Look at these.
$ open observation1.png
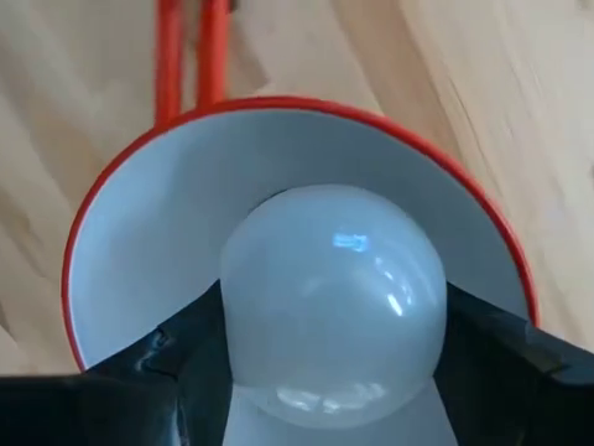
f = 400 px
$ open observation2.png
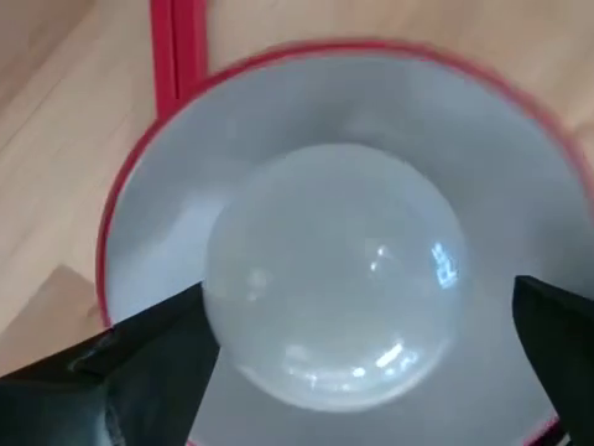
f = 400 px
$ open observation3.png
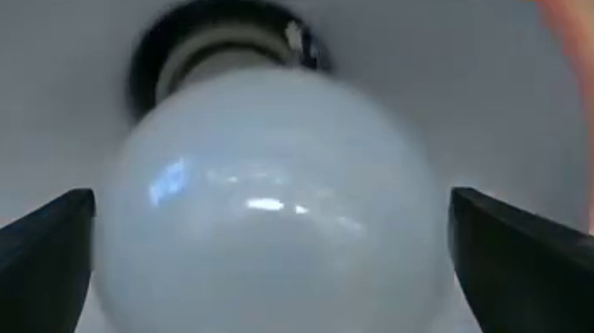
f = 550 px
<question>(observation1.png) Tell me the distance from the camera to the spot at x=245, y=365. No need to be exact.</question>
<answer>3 in</answer>
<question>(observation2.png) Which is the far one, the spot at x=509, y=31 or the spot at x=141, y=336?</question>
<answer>the spot at x=509, y=31</answer>
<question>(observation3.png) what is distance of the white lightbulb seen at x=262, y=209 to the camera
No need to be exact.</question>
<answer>4 in</answer>
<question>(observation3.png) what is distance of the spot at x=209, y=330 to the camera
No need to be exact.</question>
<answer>4 in</answer>
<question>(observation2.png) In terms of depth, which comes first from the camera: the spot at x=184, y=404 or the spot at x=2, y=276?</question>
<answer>the spot at x=184, y=404</answer>
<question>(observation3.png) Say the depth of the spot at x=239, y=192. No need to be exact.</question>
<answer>4 in</answer>
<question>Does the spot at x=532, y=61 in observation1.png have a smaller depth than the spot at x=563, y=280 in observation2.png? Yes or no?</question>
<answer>no</answer>
